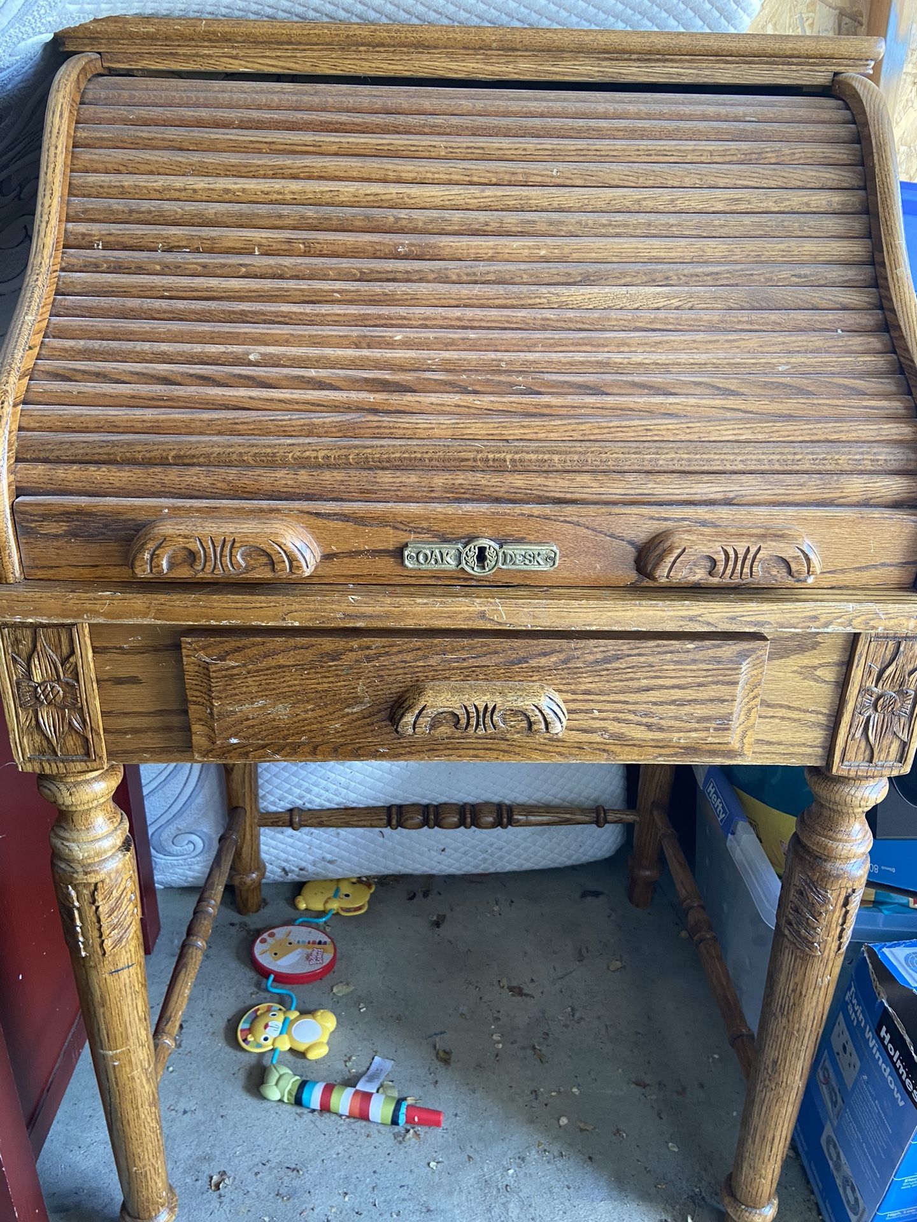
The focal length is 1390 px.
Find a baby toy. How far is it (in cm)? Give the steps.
Location: (345, 1100)
Edges: (263, 1082), (442, 1122)
Apparent size = √((442 − 263)² + (1122 − 1082)²) = 183 px
True size ≈ 19.9 cm
Distance from the camera = focal length × true size ÷ apparent size = 1390 × 19.9 ÷ 183 = 151.2 cm
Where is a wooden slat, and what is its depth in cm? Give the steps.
Location: (466, 385)
Edges: (32, 373), (906, 391)
Apparent size = √((906 − 32)² + (391 − 373)²) = 874 px
True size ≈ 71.0 cm
Distance from the camera = focal length × true size ÷ apparent size = 1390 × 71.0 ÷ 874 = 112.9 cm
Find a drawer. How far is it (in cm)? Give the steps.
Location: (474, 695)
Edges: (191, 695), (758, 695)
Apparent size = 758 − 191 = 567 px
True size ≈ 46.7 cm
Distance from the camera = focal length × true size ÷ apparent size = 1390 × 46.7 ÷ 567 = 114.5 cm
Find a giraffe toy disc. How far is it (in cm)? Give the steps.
Location: (293, 953)
Edges: (252, 952), (336, 956)
Apparent size = √((336 − 252)² + (956 − 952)²) = 84 px
True size ≈ 10.4 cm
Distance from the camera = focal length × true size ÷ apparent size = 1390 × 10.4 ÷ 84 = 172.1 cm
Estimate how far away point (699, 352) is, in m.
1.152
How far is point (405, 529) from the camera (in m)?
1.110
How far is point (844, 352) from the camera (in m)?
1.159
